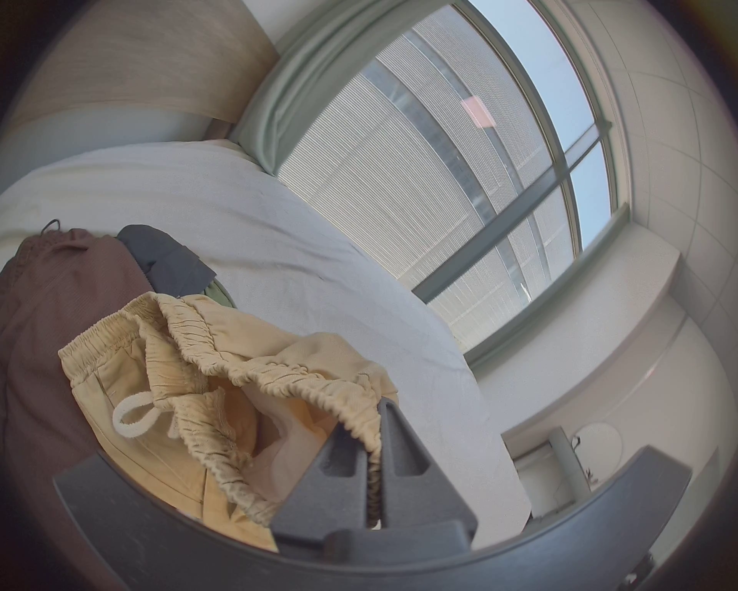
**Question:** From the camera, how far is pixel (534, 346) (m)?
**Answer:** 1.58 m

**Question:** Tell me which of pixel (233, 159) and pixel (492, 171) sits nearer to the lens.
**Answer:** pixel (233, 159)

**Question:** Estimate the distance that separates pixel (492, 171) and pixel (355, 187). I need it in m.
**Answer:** 0.97 m

